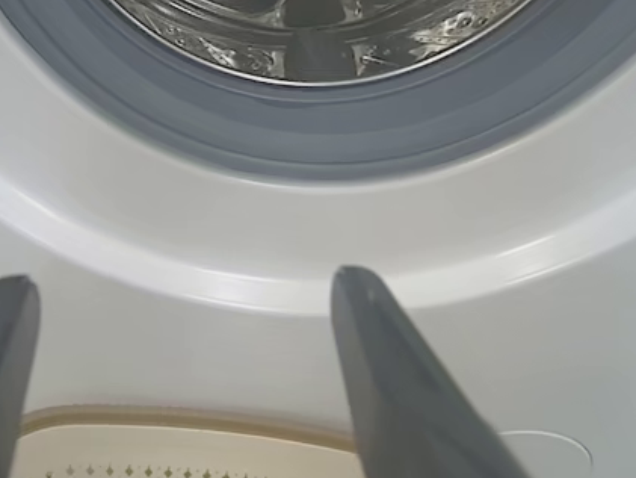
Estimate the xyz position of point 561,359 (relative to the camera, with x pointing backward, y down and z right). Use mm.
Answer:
(-453, 66, 133)

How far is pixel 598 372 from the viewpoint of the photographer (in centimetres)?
46.2

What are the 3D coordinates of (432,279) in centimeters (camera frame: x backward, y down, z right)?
(-41.8, 2.1, 5.9)

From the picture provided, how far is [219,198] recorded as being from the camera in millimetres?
381

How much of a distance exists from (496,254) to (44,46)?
0.251 metres

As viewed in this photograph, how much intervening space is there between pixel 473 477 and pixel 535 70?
0.968ft

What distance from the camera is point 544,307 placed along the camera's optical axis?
422mm

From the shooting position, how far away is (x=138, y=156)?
1.179 ft

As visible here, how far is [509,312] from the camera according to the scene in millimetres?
423

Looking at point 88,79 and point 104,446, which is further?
point 104,446

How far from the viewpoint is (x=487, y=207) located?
1.295 ft

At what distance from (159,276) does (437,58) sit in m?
0.183

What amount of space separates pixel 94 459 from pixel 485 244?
26.3 cm

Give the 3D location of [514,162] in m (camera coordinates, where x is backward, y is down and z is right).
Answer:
(-0.378, -0.037, 0.093)

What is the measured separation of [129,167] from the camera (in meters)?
0.362

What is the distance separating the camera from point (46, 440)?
0.435m

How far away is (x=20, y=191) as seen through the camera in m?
0.363

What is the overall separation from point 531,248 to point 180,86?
0.647 feet

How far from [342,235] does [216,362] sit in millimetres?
109
